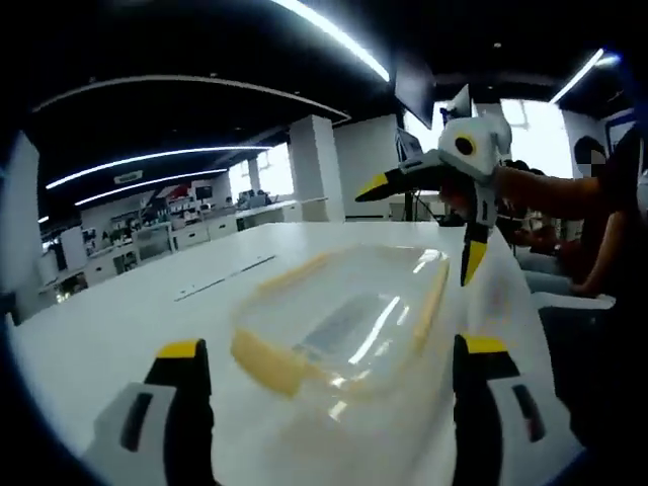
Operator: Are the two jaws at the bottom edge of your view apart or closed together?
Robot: Apart
Operator: Which is at a greater distance from the camera, pixel (x=358, y=149) or pixel (x=477, y=172)?
Robot: pixel (x=358, y=149)
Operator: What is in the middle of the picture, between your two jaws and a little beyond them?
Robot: It is a clear, shiny plastic container with yellowish tape-like strips along its edges.
Operator: I need to know which is nearer the camera, the thin strip at (x=223, y=278) or pixel (x=296, y=400).
Robot: pixel (x=296, y=400)
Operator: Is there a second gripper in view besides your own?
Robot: Yes, another gripper with yellow-tipped black fingers is at the upper right.
Operator: Which is the closer of the two, pixel (x=298, y=194) or pixel (x=182, y=252)?
Robot: pixel (x=182, y=252)
Operator: From the viewpoint of this shot, is pixel (x=275, y=171) under 3 meters away? (yes/no)
Robot: No.
